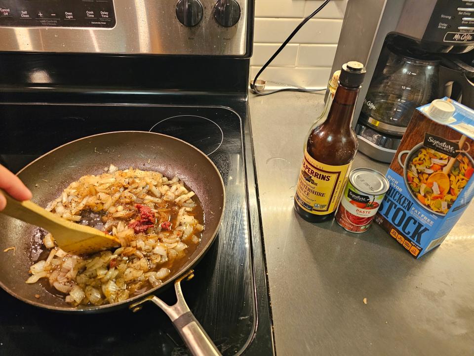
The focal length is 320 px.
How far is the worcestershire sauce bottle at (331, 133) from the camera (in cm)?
58.6
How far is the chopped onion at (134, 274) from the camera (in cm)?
58.3
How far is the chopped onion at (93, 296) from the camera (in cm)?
55.0
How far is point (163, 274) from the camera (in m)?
0.597
